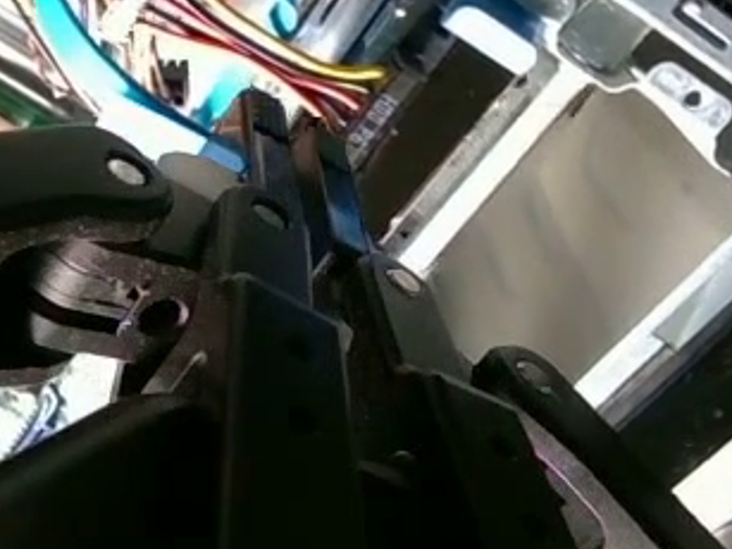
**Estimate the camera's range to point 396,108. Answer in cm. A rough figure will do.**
The depth is 18cm.

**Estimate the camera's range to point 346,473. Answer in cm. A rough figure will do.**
The depth is 8cm.

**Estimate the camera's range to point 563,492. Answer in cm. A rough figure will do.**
The depth is 12cm.

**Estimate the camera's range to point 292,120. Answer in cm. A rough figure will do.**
The depth is 18cm.

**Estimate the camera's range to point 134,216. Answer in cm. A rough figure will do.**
The depth is 11cm.

